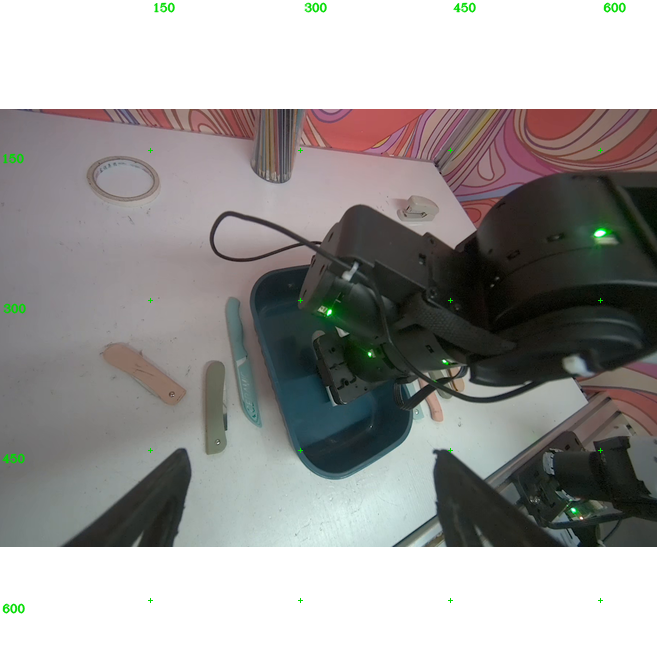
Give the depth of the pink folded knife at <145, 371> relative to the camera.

Depth: 28.2 centimetres.

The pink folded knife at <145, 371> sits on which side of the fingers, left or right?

Hmm, left.

